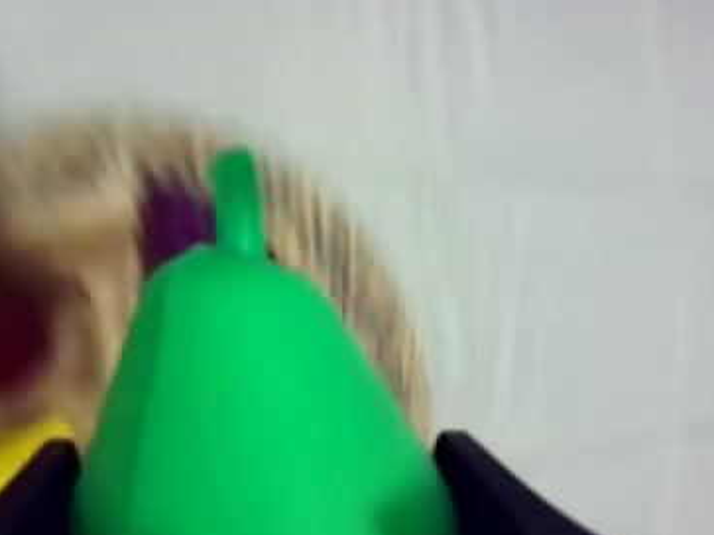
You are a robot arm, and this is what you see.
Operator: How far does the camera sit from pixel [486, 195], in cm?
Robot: 46.7 cm
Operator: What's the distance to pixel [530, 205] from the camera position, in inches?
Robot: 19.1 in
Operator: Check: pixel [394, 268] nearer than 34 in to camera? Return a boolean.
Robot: true
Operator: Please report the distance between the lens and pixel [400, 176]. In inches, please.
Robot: 17.2 in
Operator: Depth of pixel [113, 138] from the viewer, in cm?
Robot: 34.9 cm
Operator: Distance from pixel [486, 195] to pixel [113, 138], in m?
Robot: 0.230 m
